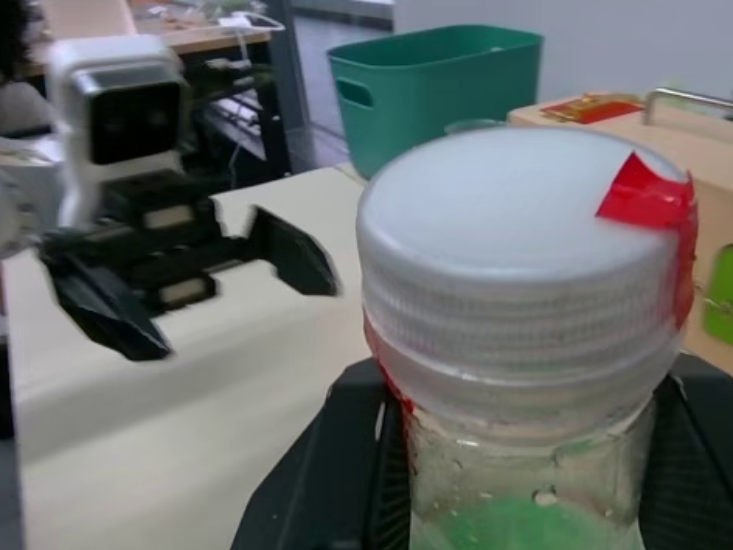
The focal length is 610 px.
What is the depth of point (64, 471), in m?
0.371
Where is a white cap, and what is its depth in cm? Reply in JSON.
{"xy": [521, 308], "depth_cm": 5.8}
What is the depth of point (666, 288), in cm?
6.2
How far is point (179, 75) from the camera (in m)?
0.259
